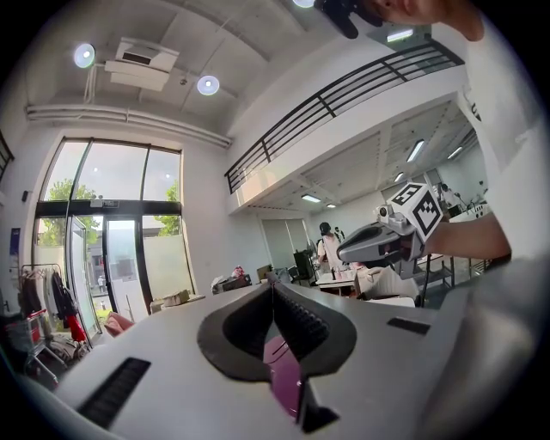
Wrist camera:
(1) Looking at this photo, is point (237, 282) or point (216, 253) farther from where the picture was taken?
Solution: point (216, 253)
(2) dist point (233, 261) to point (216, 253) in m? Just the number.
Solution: 0.48
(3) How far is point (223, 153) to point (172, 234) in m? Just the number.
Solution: 3.06
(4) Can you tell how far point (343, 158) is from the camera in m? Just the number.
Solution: 2.52
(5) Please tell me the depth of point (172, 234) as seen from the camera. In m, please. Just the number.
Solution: 2.51
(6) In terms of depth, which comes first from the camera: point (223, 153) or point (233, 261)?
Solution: point (233, 261)
